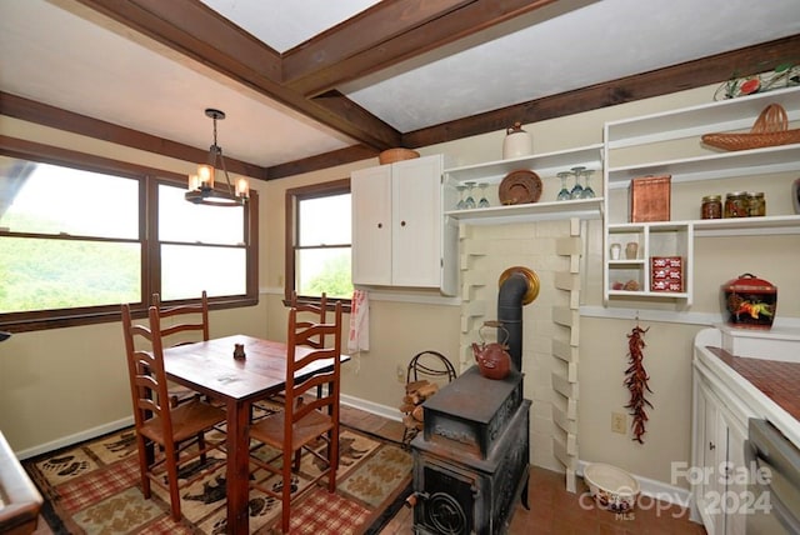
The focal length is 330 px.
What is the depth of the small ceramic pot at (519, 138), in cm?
218.8
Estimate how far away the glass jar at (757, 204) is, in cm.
164.9
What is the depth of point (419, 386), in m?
2.580
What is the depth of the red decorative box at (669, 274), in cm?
178.6
